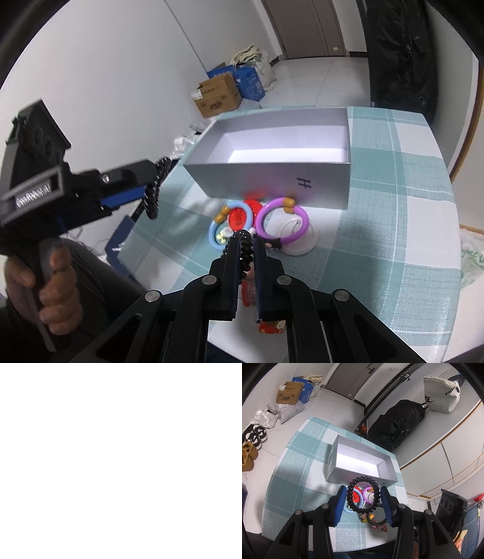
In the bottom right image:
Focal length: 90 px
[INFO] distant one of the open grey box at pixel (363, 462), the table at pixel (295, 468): open grey box
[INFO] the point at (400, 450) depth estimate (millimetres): 581
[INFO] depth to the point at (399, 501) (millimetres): 301
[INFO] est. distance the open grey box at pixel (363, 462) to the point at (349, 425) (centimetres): 106.9
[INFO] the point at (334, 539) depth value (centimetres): 13.3
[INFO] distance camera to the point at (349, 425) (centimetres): 120.2
